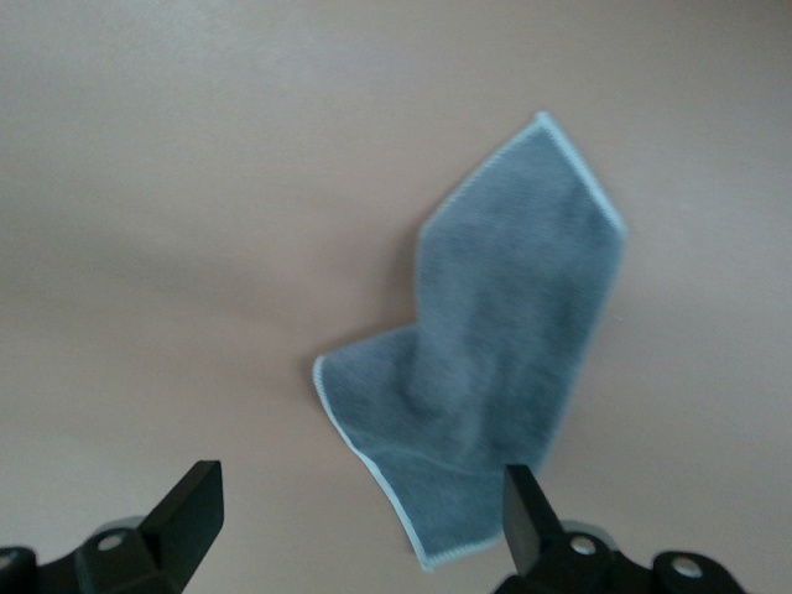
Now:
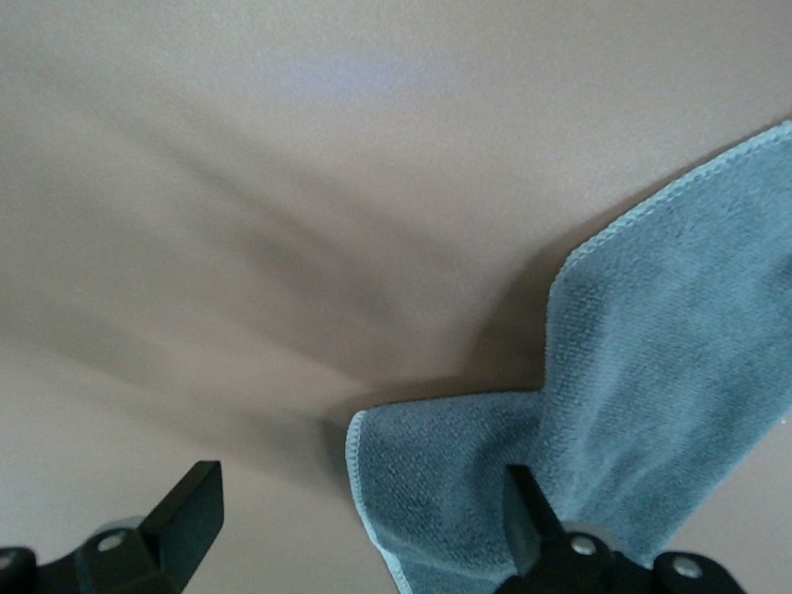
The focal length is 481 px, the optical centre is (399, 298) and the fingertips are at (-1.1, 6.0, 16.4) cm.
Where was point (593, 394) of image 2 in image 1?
[459, 315]
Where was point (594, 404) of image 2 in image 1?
[462, 322]
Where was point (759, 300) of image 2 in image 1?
[558, 235]
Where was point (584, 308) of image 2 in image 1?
[432, 260]
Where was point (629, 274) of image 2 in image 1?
[454, 233]
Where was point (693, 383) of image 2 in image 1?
[532, 297]
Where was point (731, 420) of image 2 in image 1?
[567, 319]
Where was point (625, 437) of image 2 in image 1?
[495, 342]
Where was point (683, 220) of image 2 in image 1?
[481, 195]
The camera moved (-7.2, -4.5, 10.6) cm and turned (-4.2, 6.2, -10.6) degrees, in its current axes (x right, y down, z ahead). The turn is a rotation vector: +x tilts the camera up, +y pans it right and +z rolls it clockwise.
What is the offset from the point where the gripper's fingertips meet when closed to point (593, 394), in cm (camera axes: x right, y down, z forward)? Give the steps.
In image 1: (459, 315)
Lens distortion: small
Without the rotation = (459, 315) rotated by (4.2, -6.2, 10.6) degrees = (406, 286)
Disparity in x = 406 - 593 = -187 px
Pixels from centre = 406 - 399 = 7 px
Depth = (focal length × move right - pixels from centre × move ahead) / disparity = (481 × (-7.2) - 7 × 10.6) / (-187) = (-3463.2 - 74.2) / (-187) = -3537.4 / (-187) = 18.9 cm
Right of the camera = (x - centre x) × depth / focal length = (593 - 399) × 18.9 / 481 = 7.6 cm
Down from the camera = (y - centre y) × depth / focal length = (394 - 298) × 18.9 / 481 = 3.8 cm
From the fingertips = (right, down, depth) - fingertips = (7.6, 3.8, 18.9) - (-1.1, 6.0, 16.4) = (8.7, -2.2, 2.5) cm
If I closed now, would that point be between the fingertips? no
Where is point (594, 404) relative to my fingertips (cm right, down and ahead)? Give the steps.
In image 1: (462, 322)
Lens distortion: small
Without the rotation = (462, 322) rotated by (4.2, -6.2, 10.6) degrees = (408, 293)
Disparity in x = 408 - 594 = -186 px
Pixels from centre = 408 - 399 = 9 px
Depth = (focal length × move right - pixels from centre × move ahead) / disparity = (481 × (-7.2) - 9 × 10.6) / (-186) = (-3463.2 - 95.4) / (-186) = -3558.6 / (-186) = 19.1 cm
Right of the camera = (x - centre x) × depth / focal length = (594 - 399) × 19.1 / 481 = 7.7 cm
Down from the camera = (y - centre y) × depth / focal length = (404 - 298) × 19.1 / 481 = 4.2 cm
From the fingertips = (right, down, depth) - fingertips = (7.7, 4.2, 19.1) - (-1.1, 6.0, 16.4) = (8.8, -1.8, 2.7) cm
If I closed now, would that point be between the fingertips? no
